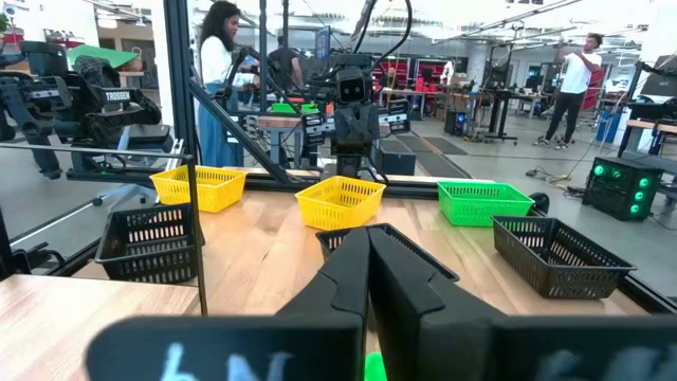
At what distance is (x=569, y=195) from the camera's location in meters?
3.397

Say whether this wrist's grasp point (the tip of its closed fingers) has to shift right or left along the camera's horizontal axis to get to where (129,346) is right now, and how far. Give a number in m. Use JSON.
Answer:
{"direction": "left", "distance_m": 0.031}

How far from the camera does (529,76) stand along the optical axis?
14.565 feet

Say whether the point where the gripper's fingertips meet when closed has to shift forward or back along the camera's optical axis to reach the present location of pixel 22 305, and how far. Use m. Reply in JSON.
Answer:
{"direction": "forward", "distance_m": 0.184}

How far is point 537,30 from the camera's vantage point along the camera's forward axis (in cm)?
417.6

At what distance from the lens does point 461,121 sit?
14.868 ft

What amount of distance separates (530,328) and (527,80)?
5277mm

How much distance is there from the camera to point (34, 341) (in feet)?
0.837

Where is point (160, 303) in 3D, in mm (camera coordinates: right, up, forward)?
(-165, -103, 311)

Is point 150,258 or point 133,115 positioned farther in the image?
point 133,115

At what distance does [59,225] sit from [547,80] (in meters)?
5.293

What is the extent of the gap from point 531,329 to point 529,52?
5.280 m

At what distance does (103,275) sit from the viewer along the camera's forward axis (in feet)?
1.413

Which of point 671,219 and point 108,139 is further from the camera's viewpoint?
point 671,219

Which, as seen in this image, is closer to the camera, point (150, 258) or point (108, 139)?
point (150, 258)

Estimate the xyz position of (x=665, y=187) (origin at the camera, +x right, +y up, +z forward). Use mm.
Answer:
(2913, 39, 2991)

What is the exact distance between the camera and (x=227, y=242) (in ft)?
1.719

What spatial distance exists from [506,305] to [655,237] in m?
3.140

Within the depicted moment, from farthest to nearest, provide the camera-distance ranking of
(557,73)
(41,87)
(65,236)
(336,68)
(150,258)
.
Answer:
(557,73) → (65,236) → (41,87) → (336,68) → (150,258)

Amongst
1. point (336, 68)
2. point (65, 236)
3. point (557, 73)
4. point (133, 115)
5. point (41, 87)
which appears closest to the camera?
point (336, 68)

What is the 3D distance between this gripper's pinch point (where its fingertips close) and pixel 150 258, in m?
0.365

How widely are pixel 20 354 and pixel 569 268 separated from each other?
0.536m

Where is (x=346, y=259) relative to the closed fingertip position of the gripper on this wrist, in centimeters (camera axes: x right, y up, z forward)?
(-0.9, 0.2, -2.6)

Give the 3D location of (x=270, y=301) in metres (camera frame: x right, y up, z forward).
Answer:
(-0.079, -0.125, 0.388)

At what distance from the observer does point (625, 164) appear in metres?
2.809

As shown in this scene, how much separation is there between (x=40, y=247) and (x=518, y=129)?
5.519 meters

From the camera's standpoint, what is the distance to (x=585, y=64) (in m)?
3.948
